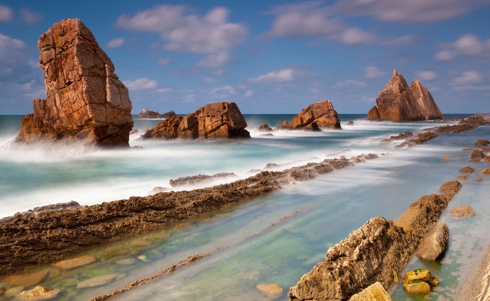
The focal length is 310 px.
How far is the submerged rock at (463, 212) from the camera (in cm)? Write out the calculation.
Edges: (448, 214), (473, 210)
Real span ≈ 39.9 cm
Span in the image = √((473 − 448)² + (214 − 210)²) = 25 px
Distance from the camera = focal length × real span / span in the image = 310 × 39.9 / 25 = 494.8 cm
